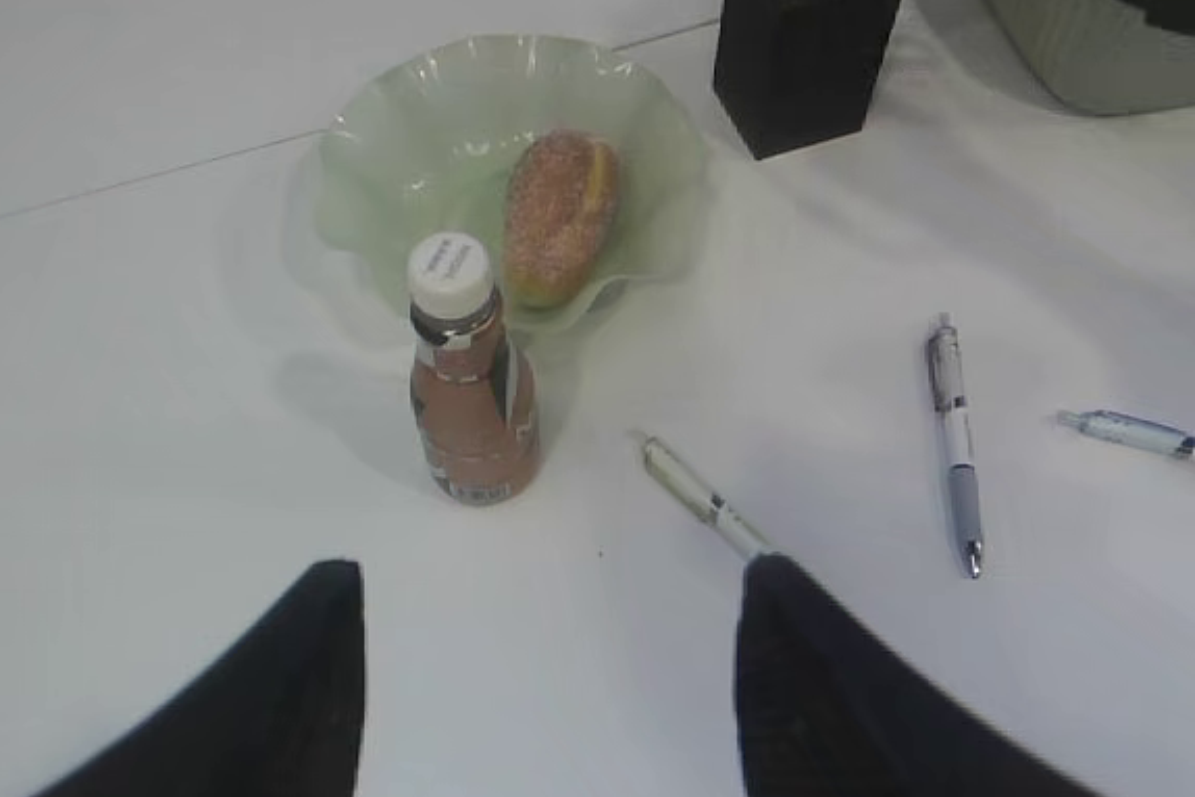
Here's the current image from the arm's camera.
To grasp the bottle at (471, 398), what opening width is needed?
Approximately 5.1 centimetres.
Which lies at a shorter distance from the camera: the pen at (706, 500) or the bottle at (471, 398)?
The bottle.
